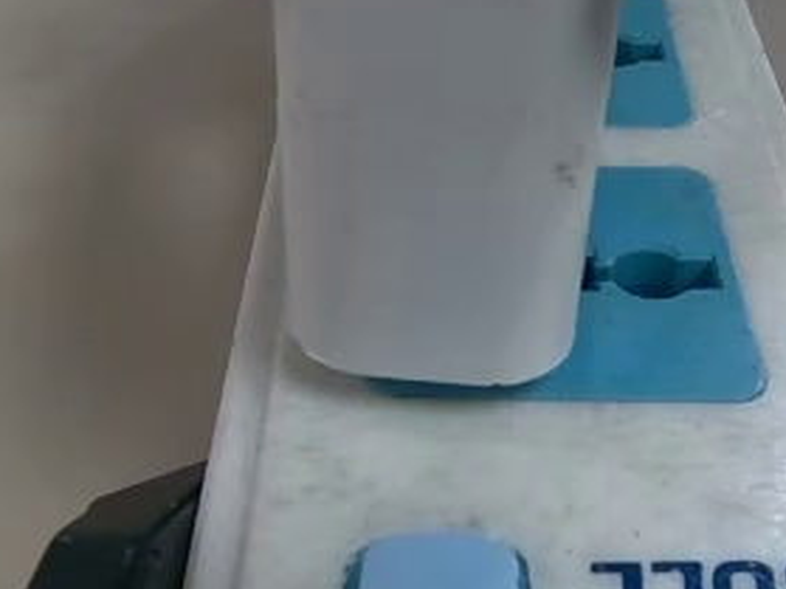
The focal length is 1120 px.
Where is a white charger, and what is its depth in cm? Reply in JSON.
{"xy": [452, 49], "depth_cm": 7.3}
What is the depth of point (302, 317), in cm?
9.0
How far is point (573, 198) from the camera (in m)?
0.082
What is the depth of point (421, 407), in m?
0.093
